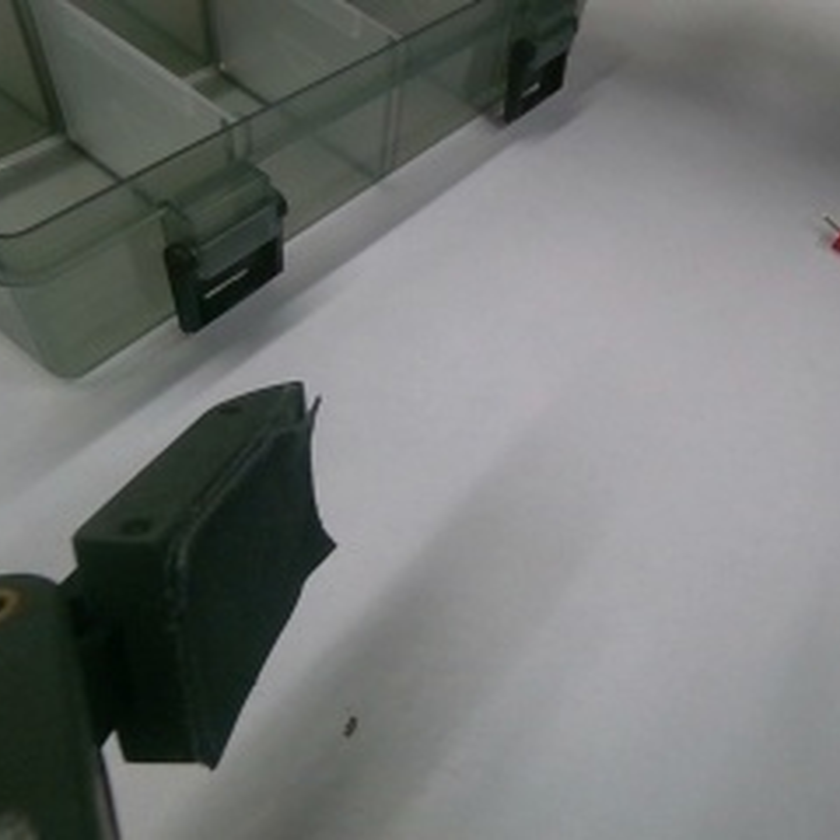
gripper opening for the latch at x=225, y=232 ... 1.1 inches
